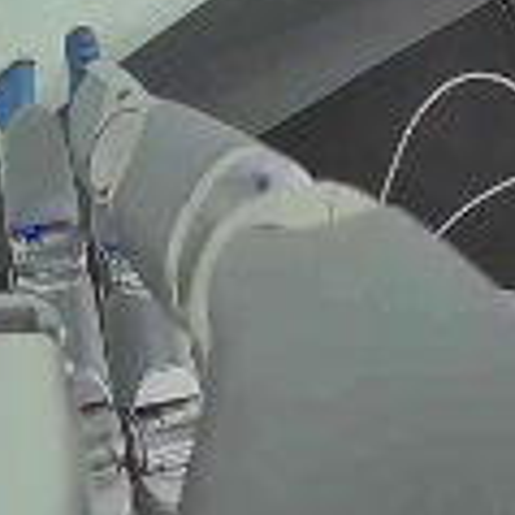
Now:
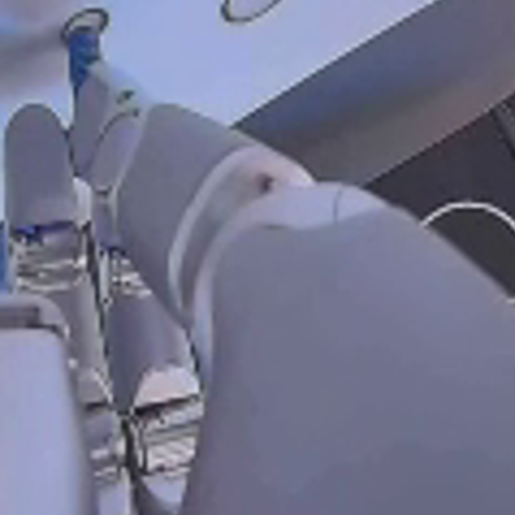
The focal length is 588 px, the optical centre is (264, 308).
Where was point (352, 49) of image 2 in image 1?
out of view
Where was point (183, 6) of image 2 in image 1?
out of view
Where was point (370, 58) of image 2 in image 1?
out of view
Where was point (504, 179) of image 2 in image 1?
out of view
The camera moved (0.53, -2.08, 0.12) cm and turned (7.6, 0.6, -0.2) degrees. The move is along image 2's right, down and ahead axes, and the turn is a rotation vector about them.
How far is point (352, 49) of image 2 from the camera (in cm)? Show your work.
Match in image 1: out of view, so can't triangulate
Depth ≈ 24.9 cm
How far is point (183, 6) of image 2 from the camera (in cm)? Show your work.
Match in image 1: out of view, so can't triangulate
Depth ≈ 14.3 cm
